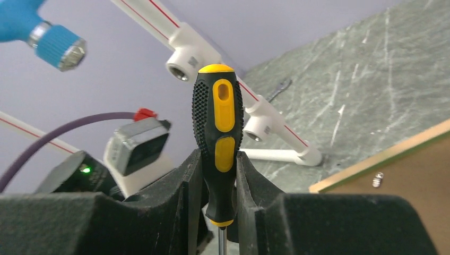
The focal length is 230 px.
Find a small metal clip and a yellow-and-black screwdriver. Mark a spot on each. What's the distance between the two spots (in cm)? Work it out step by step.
Small metal clip: at (379, 176), depth ≈ 32.2 cm
Yellow-and-black screwdriver: at (217, 108), depth ≈ 12.7 cm
Offset in the image plane ≈ 23.2 cm
Depth offset = 32.2 - 12.7 = 19.5 cm
Straight-line distance = sqrt(offset in the image plane^2 + depth offset^2) = sqrt(23.2^2 + 19.5^2) = 30.3 cm
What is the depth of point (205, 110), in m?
0.130
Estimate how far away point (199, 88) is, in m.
0.130
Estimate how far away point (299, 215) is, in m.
0.032
